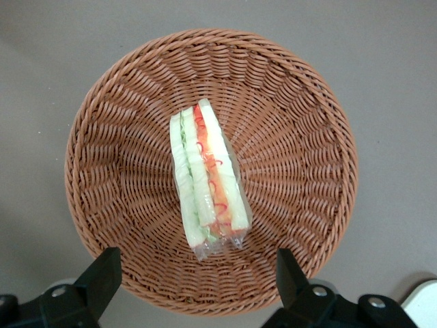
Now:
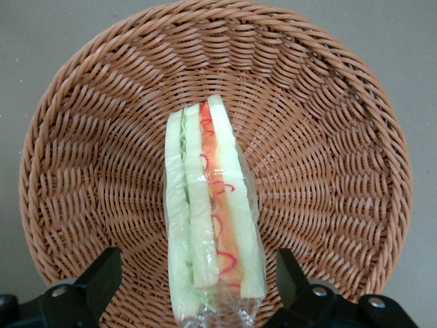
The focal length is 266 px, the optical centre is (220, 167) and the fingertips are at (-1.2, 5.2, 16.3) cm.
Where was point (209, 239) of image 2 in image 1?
[207, 194]
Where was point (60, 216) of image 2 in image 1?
[95, 203]
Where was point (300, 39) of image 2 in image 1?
[260, 52]
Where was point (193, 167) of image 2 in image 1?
[192, 152]
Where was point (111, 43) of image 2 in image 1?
[124, 69]
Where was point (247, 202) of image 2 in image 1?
[232, 170]
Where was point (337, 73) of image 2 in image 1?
[291, 73]
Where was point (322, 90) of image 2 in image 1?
[284, 87]
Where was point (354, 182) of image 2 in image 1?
[317, 155]
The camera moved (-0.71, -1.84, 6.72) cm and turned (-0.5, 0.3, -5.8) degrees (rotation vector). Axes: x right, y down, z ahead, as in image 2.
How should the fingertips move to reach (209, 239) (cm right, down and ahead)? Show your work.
Match in image 1: (207, 194)
Lens distortion: small
With the camera's turn undone = (207, 194) rotated by (0.5, -0.3, 5.8) degrees = (203, 190)
Parallax in y = 190 - 239 = -49 px
Pixels from centre = 190 - 167 = 23 px
Depth = (focal length * move down - pixels from centre * move ahead) / parallax = (266 * (-1.84) - 23 * 6.72) / (-49) = (-489.44 - 154.56) / (-49) = -644 / (-49) = 13.1 cm
Right of the camera = (x - centre x) * depth / focal length = (209 - 220) * 13.1 / 266 = -0.5 cm
Down from the camera = (y - centre y) * depth / focal length = (239 - 167) * 13.1 / 266 = 3.5 cm
From the fingertips = (right, down, depth) - fingertips = (-0.5, 3.5, 13.1) - (-1.2, 5.2, 16.3) = (0.7, -1.7, -3.2) cm
Would the fingertips close on that exact spot? no
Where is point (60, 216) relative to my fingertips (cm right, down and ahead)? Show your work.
Match in image 1: (95, 203)
Lens distortion: small
With the camera's turn undone = (95, 203) rotated by (0.5, -0.3, 5.8) degrees = (91, 188)
Parallax in x = 91 - 60 = 31 px
Pixels from centre = 91 - 220 = -129 px
Depth = (focal length * move right - pixels from centre * move ahead) / parallax = (266 * (-0.71) - (-129) * 6.72) / 31 = (-188.86 - (-866.88)) / 31 = 678.02 / 31 = 21.9 cm
Right of the camera = (x - centre x) * depth / focal length = (60 - 220) * 21.9 / 266 = -13.2 cm
Down from the camera = (y - centre y) * depth / focal length = (216 - 167) * 21.9 / 266 = 4.0 cm
From the fingertips = (right, down, depth) - fingertips = (-13.2, 4.0, 21.9) - (-1.2, 5.2, 16.3) = (-12.0, -1.2, 5.6) cm
Would the fingertips close on that exact spot? no
